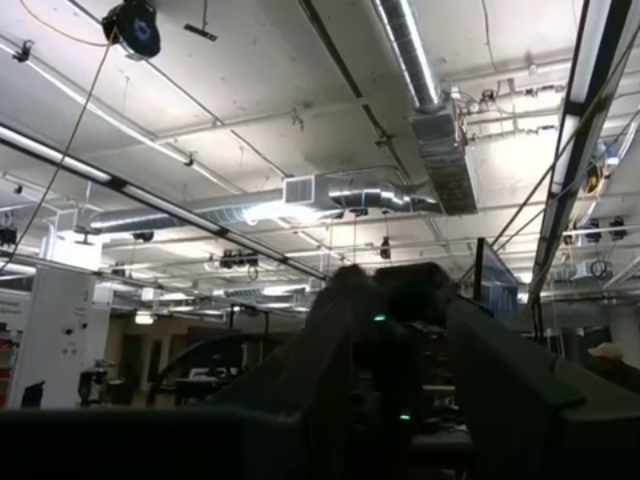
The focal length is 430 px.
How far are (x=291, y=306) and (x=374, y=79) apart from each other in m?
3.147

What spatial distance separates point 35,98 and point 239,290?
2.829 m

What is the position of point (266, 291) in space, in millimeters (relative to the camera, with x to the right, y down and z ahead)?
(-612, 597, 5103)

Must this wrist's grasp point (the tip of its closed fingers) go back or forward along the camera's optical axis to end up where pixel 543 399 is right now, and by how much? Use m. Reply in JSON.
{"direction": "back", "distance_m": 0.050}

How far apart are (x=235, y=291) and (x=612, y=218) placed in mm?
4062

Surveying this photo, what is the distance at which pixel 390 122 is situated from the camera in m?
2.887

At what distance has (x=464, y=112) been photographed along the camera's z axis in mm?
2628

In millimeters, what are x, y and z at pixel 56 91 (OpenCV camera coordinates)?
(-1577, -896, 2757)

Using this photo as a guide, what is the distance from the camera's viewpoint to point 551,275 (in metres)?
4.562

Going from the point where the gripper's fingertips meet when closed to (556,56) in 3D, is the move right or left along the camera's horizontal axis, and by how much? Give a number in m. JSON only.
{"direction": "right", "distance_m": 1.249}

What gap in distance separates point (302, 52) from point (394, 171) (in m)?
1.264

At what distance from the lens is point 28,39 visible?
7.863ft

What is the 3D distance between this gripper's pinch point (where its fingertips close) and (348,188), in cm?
312.8

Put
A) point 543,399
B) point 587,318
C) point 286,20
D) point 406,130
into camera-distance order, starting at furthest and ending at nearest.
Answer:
1. point 587,318
2. point 406,130
3. point 286,20
4. point 543,399

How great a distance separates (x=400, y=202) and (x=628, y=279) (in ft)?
9.985

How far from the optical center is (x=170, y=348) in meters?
4.767

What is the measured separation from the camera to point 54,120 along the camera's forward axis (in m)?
3.021

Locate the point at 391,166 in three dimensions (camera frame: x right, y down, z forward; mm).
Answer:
(572, -587, 3398)

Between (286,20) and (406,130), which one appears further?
(406,130)

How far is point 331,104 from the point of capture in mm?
2772

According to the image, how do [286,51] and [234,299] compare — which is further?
[234,299]

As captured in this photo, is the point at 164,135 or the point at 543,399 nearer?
the point at 543,399

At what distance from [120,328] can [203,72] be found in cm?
333.1

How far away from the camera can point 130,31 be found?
2.035 metres

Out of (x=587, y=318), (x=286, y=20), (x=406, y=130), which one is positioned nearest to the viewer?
(x=286, y=20)

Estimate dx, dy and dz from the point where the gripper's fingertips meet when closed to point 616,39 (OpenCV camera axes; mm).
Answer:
(1109, -787, 1425)

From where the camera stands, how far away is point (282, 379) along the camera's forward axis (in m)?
0.067
